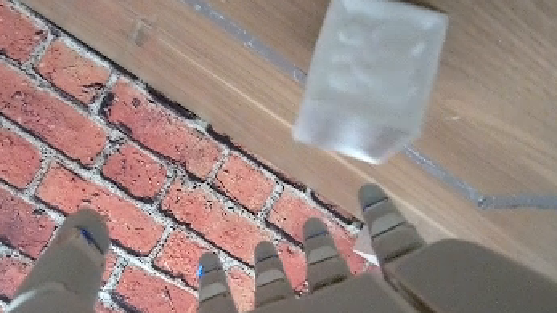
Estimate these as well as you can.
Of the spot at pixel (544, 5) and the spot at pixel (233, 153), the camera is closer to the spot at pixel (544, 5).
Depth comparison of the spot at pixel (516, 243) and the spot at pixel (150, 191): the farther is the spot at pixel (150, 191).
The camera is separated from the spot at pixel (156, 211) by twenty inches.
The Euclidean distance from the spot at pixel (156, 211) to the spot at pixel (516, 243) measures seventeen inches.
distance from the spot at pixel (150, 191) to the spot at pixel (544, 5) is roughly eighteen inches
From the camera's viewpoint, the farther of the spot at pixel (533, 158) and the spot at pixel (122, 300) is the spot at pixel (122, 300).
The distance separating the spot at pixel (233, 153) and the spot at pixel (122, 300) is roughly ten inches.
